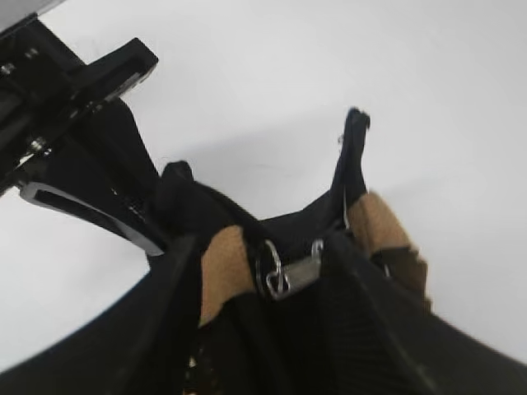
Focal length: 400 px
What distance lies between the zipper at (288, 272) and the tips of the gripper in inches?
1.2 inches
